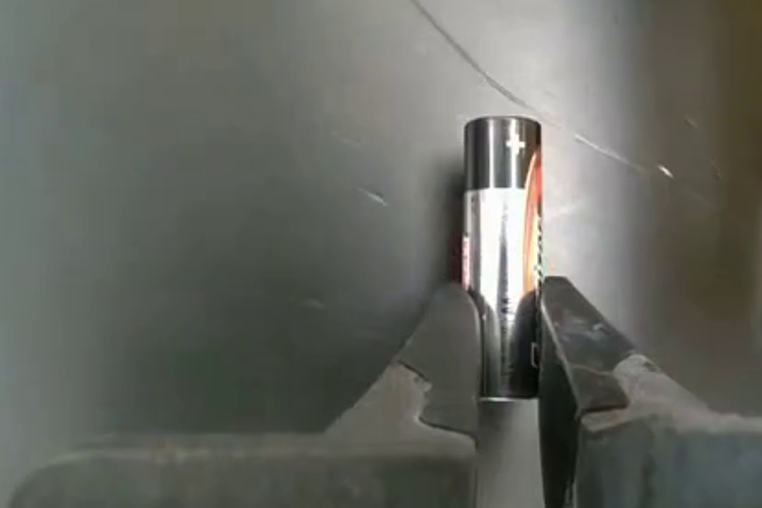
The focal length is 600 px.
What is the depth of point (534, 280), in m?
0.104
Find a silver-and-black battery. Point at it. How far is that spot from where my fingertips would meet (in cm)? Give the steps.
Where the fingertips would meet: pixel (472, 313), depth ≈ 10.9 cm
Silver-and-black battery: pixel (505, 138), depth ≈ 10.6 cm
Ahead = object depth − fingertip depth = 10.6 − 10.9 = -0.3 cm
Right of the fingertips ≈ 0.6 cm
Down from the fingertips ≈ -3.1 cm
Distance = √(ahead² + right² + down²) = √((-0.3)² + 0.6² + (-3.1)²) = 3.2 cm
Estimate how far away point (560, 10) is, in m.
0.139
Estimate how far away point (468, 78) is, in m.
0.135
